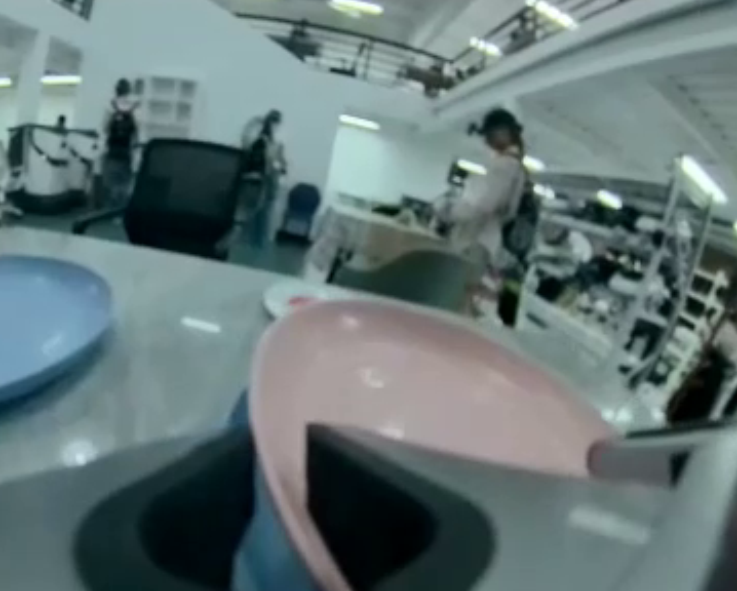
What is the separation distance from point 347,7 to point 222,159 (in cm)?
815.1

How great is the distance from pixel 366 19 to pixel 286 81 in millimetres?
5417

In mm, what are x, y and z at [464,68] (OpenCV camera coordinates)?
(2044, -4135, 5124)

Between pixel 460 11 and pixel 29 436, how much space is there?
7.52 metres

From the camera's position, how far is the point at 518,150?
1602 millimetres

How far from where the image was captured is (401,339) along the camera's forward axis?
215mm

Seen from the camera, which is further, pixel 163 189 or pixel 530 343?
pixel 163 189

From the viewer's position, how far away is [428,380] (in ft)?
0.68

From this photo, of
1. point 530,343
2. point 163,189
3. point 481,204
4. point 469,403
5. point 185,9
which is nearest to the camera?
point 469,403

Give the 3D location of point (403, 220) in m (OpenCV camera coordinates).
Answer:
(0.253, -0.518, 2.179)

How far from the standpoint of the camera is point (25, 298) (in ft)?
0.61

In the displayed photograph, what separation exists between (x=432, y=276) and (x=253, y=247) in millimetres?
2751

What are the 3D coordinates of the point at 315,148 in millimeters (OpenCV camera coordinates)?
(-626, -1924, 3758)

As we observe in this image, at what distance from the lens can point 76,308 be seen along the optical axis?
0.697 feet

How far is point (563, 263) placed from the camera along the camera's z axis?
8.615 ft

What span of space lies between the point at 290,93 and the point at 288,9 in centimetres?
513.4

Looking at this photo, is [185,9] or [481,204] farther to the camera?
[185,9]

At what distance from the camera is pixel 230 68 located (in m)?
3.02

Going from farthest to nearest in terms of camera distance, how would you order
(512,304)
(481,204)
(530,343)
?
1. (512,304)
2. (481,204)
3. (530,343)

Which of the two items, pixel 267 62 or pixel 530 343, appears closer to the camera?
pixel 530 343

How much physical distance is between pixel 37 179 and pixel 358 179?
5518 mm

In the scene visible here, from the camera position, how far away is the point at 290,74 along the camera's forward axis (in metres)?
3.31

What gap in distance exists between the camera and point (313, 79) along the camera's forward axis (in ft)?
11.24
